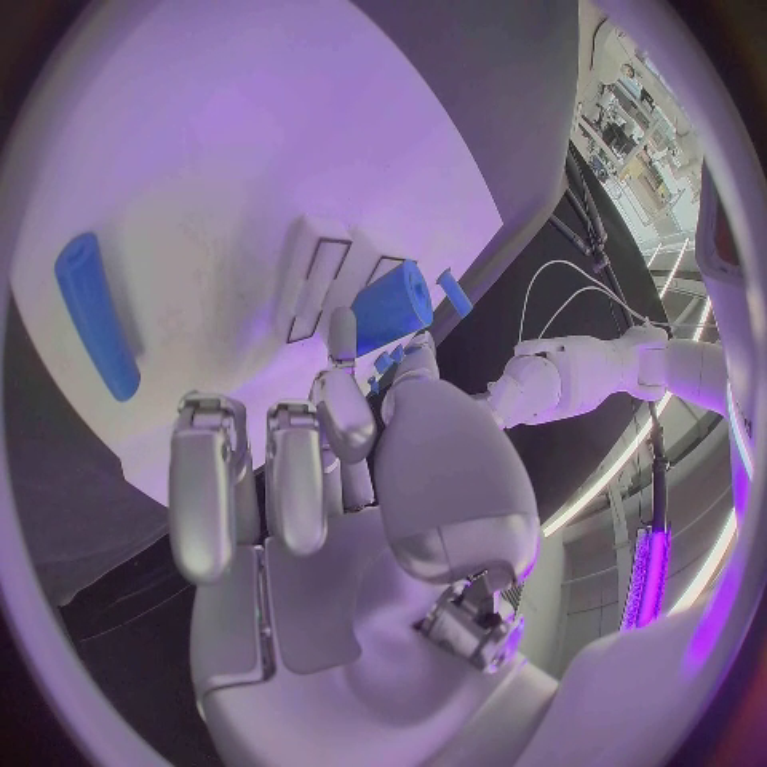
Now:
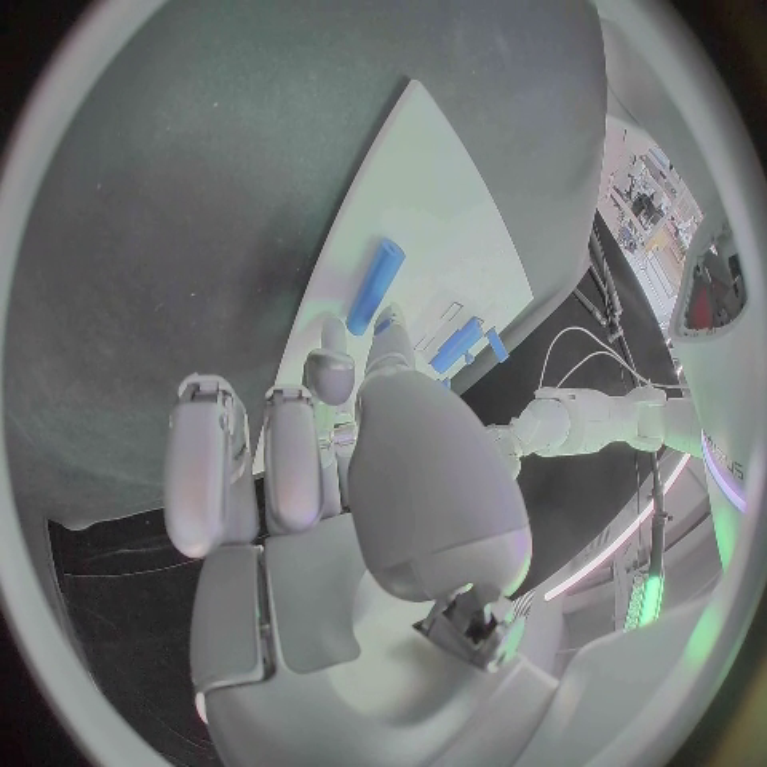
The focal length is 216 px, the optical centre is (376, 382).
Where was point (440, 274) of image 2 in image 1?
[264, 201]
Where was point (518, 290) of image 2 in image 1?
[476, 213]
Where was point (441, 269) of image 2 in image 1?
[261, 190]
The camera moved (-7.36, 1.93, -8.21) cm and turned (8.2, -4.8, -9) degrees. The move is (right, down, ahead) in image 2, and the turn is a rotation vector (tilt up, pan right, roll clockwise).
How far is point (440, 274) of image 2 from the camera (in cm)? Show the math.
Match in image 1: (264, 201)
Lens distortion: too large to triangulate
Depth by eye ≈ 15.1 cm
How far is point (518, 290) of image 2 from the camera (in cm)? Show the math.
Match in image 1: (476, 213)
Lens distortion: too large to triangulate
Depth by eye ≈ 24.5 cm
